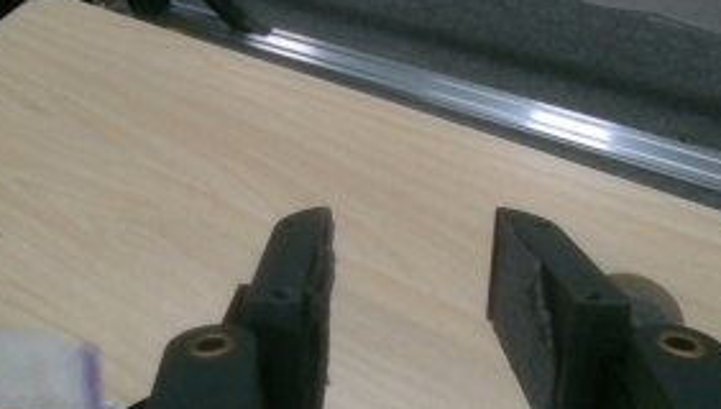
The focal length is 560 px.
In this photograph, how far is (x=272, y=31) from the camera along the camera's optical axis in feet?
4.628

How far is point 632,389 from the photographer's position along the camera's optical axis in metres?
0.065

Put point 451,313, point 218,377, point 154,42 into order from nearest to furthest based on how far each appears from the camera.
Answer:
point 218,377, point 451,313, point 154,42

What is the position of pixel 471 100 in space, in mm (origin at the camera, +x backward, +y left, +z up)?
(-1200, -239, 222)

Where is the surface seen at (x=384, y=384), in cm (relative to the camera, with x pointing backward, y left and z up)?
(-27.7, -1.2, -9.0)

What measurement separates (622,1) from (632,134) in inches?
17.29

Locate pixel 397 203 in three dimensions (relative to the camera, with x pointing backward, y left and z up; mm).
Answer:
(-338, -23, 1)

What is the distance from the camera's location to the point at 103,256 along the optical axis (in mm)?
338

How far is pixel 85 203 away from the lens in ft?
1.191

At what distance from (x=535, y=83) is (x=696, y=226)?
3.234ft

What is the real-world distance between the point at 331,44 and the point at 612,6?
2.252ft

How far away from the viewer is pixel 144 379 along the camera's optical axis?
0.953 ft

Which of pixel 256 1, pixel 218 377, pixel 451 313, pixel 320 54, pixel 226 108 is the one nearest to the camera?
pixel 218 377

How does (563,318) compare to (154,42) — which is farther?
(154,42)

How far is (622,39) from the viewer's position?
4.204 ft

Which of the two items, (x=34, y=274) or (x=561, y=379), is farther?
(x=34, y=274)

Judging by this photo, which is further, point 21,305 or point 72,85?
point 72,85

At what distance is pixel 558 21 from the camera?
1333 mm

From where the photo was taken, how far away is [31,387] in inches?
11.61

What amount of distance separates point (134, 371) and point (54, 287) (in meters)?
0.082

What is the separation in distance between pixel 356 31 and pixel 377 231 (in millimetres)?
1146

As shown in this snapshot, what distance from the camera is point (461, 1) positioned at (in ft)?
4.612

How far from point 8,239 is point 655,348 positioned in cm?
38.8
